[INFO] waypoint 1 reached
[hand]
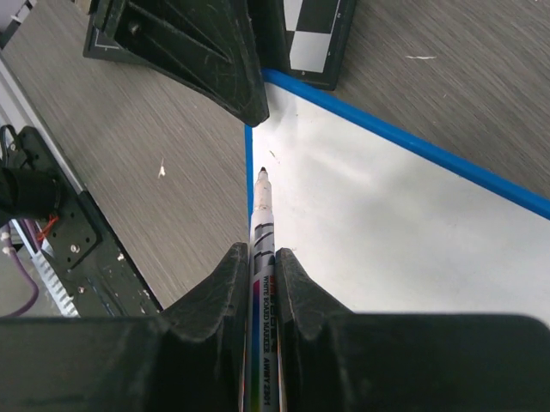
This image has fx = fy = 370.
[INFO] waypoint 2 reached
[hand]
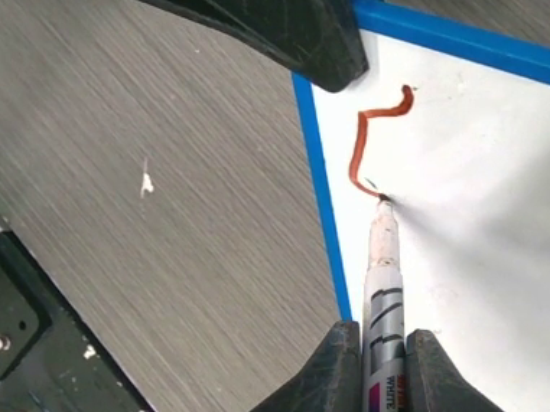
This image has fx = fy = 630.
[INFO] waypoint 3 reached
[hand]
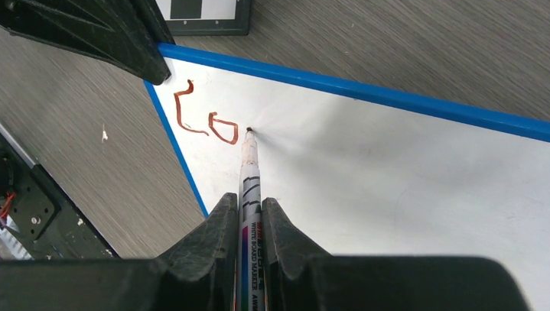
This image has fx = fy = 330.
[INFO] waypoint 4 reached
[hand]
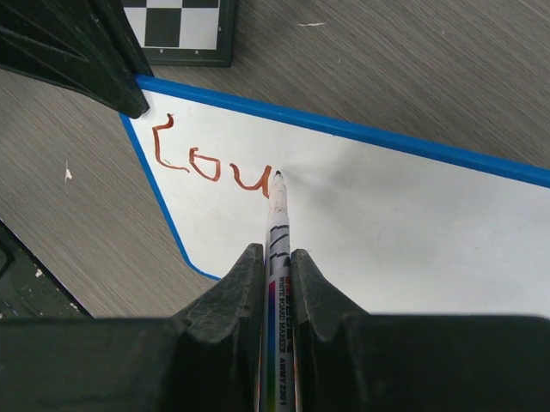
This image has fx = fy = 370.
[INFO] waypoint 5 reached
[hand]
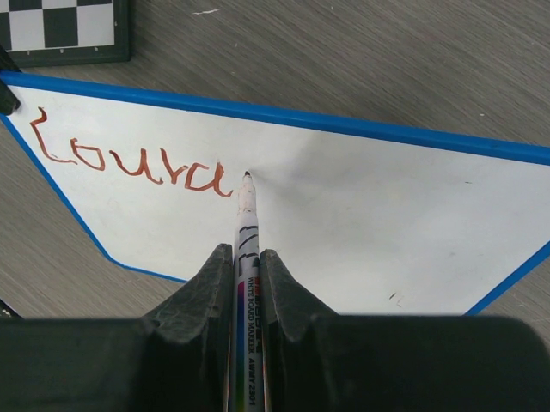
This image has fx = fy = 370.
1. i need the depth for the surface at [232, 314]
11.4 cm
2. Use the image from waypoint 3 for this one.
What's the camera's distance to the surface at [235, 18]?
31.8 cm
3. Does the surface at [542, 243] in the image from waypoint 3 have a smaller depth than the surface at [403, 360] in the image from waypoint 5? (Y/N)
N
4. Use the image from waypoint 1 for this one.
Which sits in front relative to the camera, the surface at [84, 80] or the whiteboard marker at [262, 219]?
the whiteboard marker at [262, 219]
